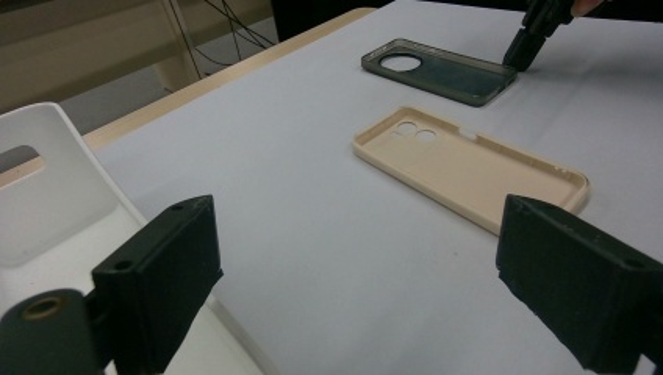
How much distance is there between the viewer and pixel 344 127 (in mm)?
336

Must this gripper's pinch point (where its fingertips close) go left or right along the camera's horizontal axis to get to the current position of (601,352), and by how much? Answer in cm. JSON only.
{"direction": "right", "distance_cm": 4.3}

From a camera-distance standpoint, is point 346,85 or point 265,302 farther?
point 346,85

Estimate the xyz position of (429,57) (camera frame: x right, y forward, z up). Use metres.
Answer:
(0.122, 0.421, 0.163)

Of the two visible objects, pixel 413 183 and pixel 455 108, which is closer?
pixel 413 183

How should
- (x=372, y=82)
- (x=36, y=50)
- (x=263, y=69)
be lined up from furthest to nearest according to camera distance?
1. (x=36, y=50)
2. (x=263, y=69)
3. (x=372, y=82)

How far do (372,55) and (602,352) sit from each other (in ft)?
1.396

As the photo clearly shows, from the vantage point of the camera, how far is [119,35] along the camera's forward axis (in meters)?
1.388

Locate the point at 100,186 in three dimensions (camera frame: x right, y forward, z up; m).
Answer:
(-0.181, 0.265, 0.001)

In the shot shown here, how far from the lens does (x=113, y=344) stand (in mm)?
61

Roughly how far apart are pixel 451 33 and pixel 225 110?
329 mm

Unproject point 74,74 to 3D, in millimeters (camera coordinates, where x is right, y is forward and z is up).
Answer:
(-1026, 1344, 454)

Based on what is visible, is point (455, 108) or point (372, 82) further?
point (372, 82)

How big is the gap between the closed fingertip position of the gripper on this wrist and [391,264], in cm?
11.2

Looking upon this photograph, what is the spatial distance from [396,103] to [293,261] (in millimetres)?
215

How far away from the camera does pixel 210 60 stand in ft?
7.089

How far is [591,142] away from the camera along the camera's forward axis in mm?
280

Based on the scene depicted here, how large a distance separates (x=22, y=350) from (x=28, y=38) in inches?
65.07

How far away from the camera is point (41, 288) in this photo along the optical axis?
0.229 metres

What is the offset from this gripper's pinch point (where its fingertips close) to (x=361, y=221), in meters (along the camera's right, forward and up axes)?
(0.013, 0.130, -0.016)

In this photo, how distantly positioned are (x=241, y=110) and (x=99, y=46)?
1.368 m

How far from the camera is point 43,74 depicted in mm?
1276

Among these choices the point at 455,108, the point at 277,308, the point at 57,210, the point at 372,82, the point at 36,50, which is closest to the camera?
the point at 277,308

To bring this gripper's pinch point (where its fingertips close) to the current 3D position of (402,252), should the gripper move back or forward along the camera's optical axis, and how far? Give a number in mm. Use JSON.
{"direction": "forward", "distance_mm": 106}

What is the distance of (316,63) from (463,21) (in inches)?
9.35

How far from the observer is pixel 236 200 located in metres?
0.273

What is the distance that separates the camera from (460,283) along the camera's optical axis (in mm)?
199
